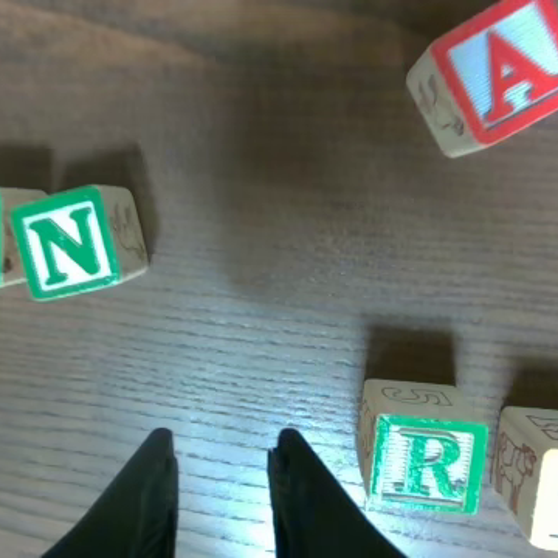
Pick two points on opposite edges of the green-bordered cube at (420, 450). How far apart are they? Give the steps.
Physical size: about 3.7 cm
Edges: (414, 508), (428, 385)
Size in pixels = sqrt((428 - 414)^2 + (508 - 385)^2) = 124 px
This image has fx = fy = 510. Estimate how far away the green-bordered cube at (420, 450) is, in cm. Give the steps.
Distance = focal length * physical size / size in pixels = 510 * 3.7 / 124 = 15.2 cm
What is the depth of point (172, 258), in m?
0.175
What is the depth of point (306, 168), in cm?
16.4
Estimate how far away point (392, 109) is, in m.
0.157
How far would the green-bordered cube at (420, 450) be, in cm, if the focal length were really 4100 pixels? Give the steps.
Distance = focal length * physical size / size in pixels = 4100 * 3.7 / 124 = 122.3 cm
